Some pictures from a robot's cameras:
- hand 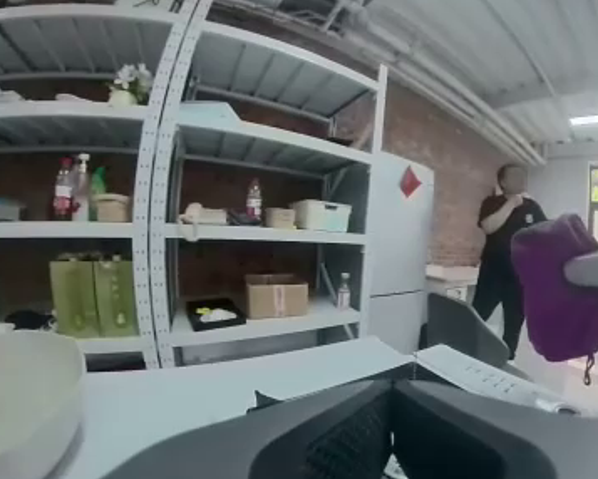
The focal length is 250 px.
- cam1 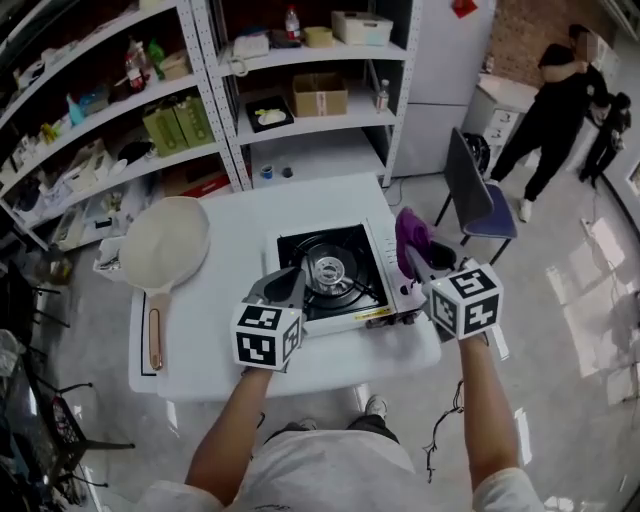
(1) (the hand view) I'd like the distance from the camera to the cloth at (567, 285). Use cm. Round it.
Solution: 13 cm or so.
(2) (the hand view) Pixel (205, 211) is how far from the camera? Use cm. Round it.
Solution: I'd estimate 112 cm.
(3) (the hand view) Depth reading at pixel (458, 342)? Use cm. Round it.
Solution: Somewhere near 81 cm.
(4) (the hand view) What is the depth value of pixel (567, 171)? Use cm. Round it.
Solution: Somewhere near 262 cm.
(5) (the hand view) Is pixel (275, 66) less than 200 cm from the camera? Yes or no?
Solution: Yes.
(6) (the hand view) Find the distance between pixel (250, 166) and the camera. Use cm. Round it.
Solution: It's about 169 cm away.
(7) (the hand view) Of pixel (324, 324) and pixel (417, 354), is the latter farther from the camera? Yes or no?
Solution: No.
